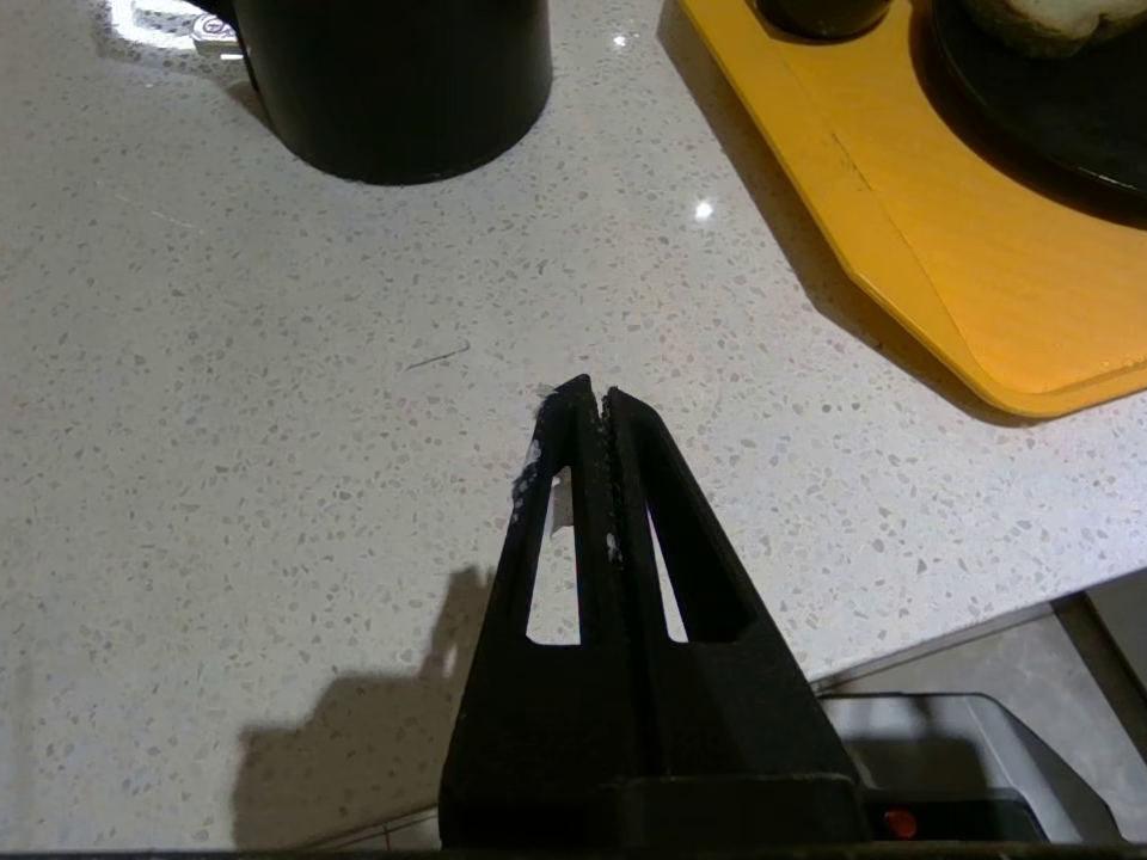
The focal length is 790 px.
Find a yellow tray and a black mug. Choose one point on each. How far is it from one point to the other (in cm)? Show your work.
Yellow tray: at (1069, 306), depth ≈ 30.4 cm
Black mug: at (400, 81), depth ≈ 29.5 cm
Offset in the image plane ≈ 27.3 cm
Depth offset = 30.4 - 29.5 = 0.9 cm
Straight-line distance = sqrt(offset in the image plane^2 + depth offset^2) = sqrt(27.3^2 + 0.9^2) = 27.3 cm
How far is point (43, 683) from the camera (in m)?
0.251
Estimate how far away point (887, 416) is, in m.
0.287
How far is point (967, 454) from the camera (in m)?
0.280
